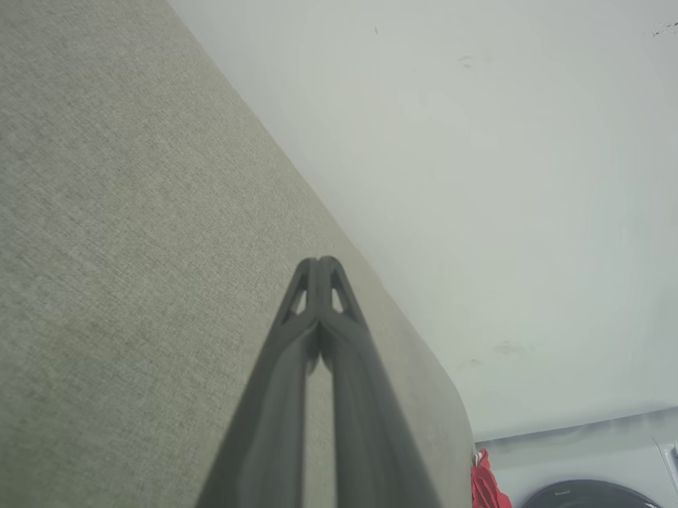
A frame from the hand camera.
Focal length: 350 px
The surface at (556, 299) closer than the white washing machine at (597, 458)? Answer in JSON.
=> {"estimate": true}
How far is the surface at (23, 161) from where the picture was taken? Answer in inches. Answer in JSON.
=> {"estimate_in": 6.0}
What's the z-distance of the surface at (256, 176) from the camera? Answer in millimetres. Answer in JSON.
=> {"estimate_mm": 335}
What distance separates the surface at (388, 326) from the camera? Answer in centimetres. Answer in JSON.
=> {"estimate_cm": 48.1}
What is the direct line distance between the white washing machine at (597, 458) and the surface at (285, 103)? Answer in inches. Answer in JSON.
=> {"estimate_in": 53.8}
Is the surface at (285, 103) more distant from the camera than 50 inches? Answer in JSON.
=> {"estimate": false}
